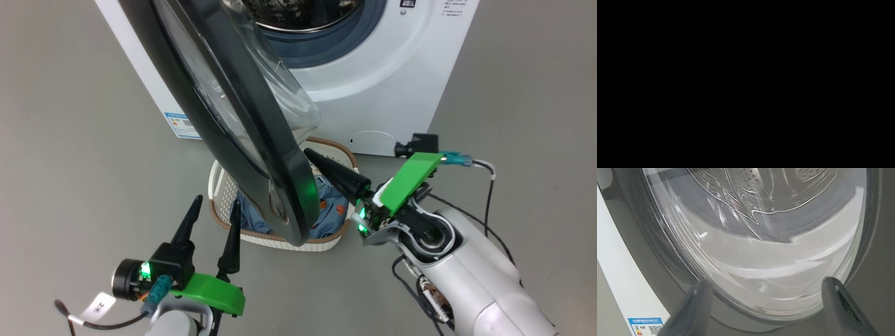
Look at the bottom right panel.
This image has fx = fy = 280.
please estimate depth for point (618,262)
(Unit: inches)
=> 19.2 in.
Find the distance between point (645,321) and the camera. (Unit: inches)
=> 22.2 in.
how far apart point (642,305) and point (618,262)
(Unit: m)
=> 0.101 m.
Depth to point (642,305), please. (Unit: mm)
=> 543 mm.
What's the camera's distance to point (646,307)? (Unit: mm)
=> 544 mm.
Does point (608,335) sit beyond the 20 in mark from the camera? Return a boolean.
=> True
